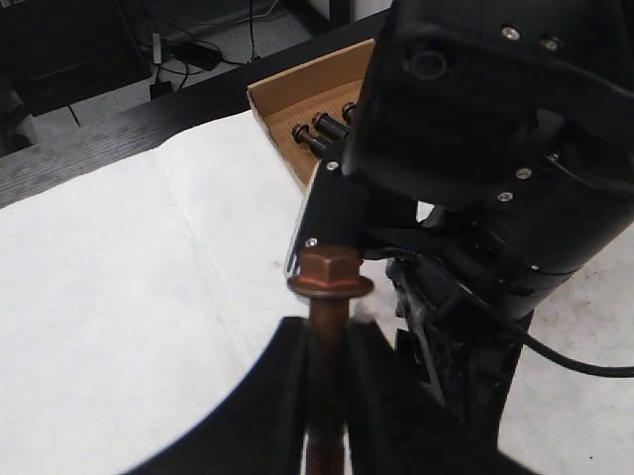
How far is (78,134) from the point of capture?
53.5 centimetres

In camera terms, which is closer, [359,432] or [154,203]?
[359,432]

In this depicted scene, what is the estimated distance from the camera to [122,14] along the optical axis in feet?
4.937

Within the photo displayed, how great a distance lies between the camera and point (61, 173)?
501 millimetres

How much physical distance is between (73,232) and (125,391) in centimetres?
16.8

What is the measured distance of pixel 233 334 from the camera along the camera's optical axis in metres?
0.382

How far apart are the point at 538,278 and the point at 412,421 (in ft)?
0.443

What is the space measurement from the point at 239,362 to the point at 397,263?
0.605ft

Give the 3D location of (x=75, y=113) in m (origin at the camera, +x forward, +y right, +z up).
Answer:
(1.626, -0.797, 0.339)

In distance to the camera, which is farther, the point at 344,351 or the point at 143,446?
the point at 143,446

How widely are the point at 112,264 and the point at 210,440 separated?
39.7 centimetres

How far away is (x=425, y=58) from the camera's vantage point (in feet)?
0.446

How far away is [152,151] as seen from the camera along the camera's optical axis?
1.664 feet

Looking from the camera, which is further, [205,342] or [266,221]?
[266,221]

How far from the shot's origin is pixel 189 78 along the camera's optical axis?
66.40 inches

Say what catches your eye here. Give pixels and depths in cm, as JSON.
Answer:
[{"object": "copper-coloured flanged hex bolt", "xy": [329, 276], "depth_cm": 10.9}]

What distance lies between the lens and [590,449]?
0.320 m

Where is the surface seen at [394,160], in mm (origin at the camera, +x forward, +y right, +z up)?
(162, 26, 18)
